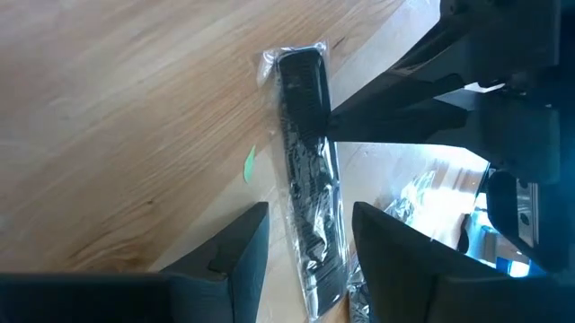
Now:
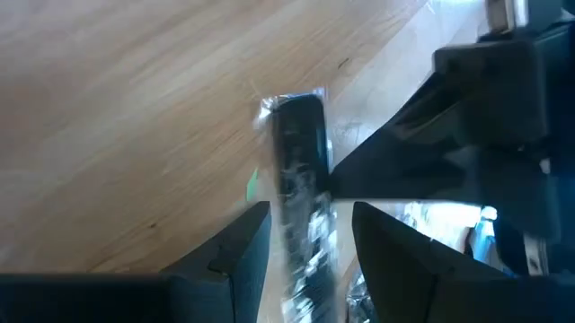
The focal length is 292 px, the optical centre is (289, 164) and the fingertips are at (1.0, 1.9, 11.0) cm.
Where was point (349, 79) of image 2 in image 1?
[345, 58]
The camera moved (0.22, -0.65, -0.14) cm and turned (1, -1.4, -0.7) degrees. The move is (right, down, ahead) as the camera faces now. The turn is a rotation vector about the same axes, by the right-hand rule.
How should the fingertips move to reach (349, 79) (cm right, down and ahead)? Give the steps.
In image 1: (345, 58)
Lens distortion: small
Corrected for the turn = (345, 58) rotated by (-1, 1.4, 0.7) degrees = (353, 64)
Parallax in y = 64 - 79 = -15 px
Pixels from centre = 64 - 164 = -100 px
Depth = (focal length × move down - pixels from centre × move ahead) / parallax = (292 × (-0.65) - (-100) × (-0.14)) / (-15) = (-189.8 - 14) / (-15) = -203.8 / (-15) = 13.6 cm
Right of the camera = (x - centre x) × depth / focal length = (349 - 289) × 13.6 / 292 = 2.8 cm
Down from the camera = (y - centre y) × depth / focal length = (79 - 164) × 13.6 / 292 = -4.0 cm
From the fingertips = (right, down, depth) - fingertips = (2.8, -4.0, 13.6) - (1.0, 1.9, 11.0) = (1.8, -5.9, 2.6) cm
Between the fingers? no
